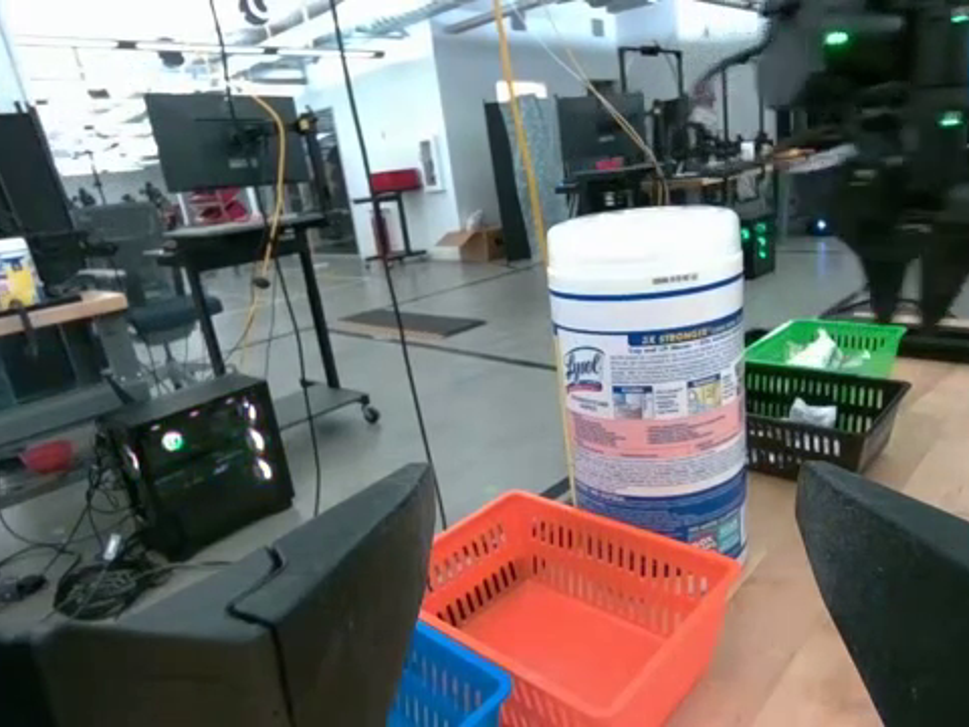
Input: For the TCP to reach the blue bin at (x=455, y=689), what translation is needed in the TCP frame? In millimetres, please. Format: JSON Count right and down and forward as positive.
Output: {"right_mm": -51, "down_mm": 163, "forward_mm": 113}
Input: How far should the end effector advance along its axis to be level with the orange bin at (x=584, y=598)? In millimetres, please. Format: JSON
Output: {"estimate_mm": 212}
